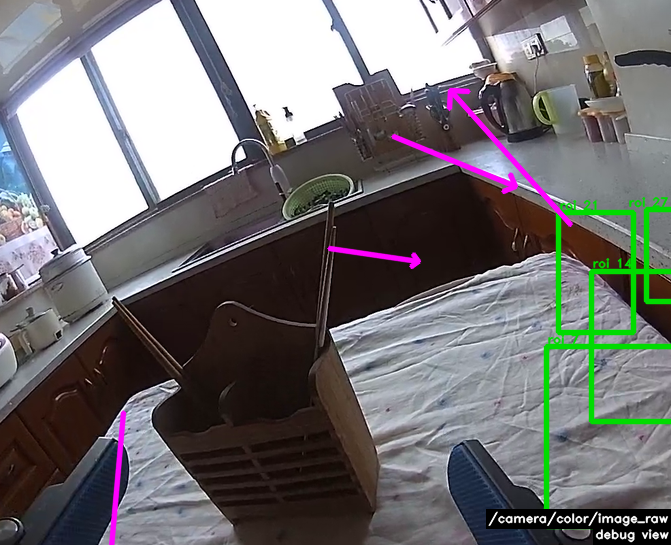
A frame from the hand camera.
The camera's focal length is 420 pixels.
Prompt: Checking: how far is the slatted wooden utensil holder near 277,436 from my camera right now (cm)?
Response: 27.9 centimeters

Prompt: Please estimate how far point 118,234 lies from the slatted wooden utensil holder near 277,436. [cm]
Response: 220.1 centimeters

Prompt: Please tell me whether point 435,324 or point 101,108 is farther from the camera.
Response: Point 101,108

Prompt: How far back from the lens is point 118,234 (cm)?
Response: 211.6 centimeters

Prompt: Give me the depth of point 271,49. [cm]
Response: 194.8 centimeters

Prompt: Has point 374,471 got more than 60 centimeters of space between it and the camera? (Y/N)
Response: N

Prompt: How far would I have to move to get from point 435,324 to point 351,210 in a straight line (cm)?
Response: 92.5 centimeters

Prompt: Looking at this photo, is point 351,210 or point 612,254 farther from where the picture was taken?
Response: Point 351,210

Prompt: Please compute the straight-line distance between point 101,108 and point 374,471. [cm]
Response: 246.1 centimeters

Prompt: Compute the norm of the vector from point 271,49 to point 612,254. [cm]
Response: 195.2 centimeters

